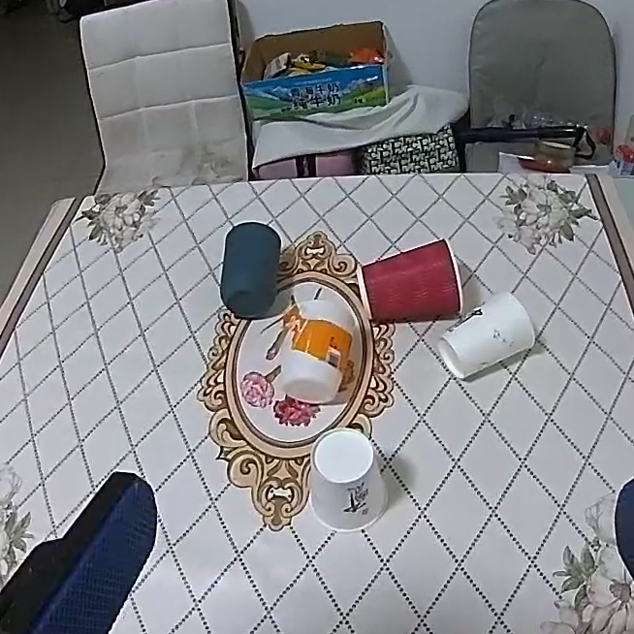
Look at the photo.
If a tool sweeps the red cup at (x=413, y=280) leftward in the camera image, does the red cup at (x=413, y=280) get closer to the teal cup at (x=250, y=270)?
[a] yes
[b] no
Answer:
a
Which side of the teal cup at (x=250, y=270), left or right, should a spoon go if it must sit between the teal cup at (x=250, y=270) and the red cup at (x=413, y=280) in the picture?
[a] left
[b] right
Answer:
b
